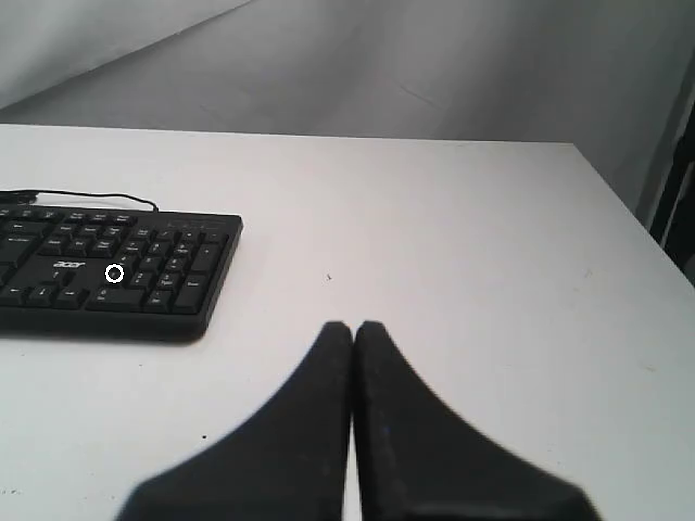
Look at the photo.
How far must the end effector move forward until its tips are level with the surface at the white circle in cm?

24.1cm

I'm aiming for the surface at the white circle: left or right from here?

left

